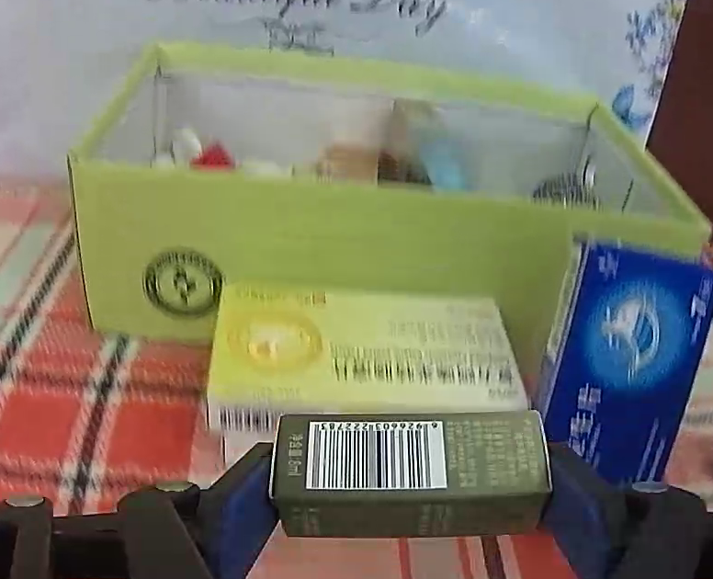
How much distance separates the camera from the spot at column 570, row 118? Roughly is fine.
About 16 inches from the camera.
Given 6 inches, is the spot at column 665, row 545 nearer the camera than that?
Yes.
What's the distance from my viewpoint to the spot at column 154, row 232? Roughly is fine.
Depth: 11 inches.
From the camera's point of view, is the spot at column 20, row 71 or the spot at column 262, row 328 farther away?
Probably the spot at column 20, row 71.
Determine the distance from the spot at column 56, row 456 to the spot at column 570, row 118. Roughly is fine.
14 inches or so.
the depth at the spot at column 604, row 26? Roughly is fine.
That's 15 inches.
